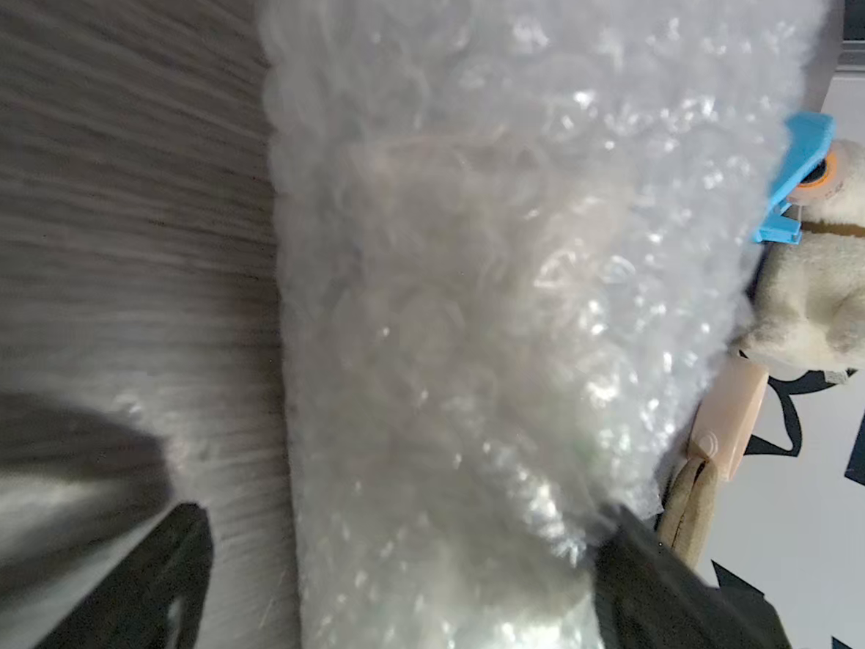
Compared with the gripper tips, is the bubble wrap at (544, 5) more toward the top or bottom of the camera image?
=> Top
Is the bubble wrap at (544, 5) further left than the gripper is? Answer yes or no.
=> No
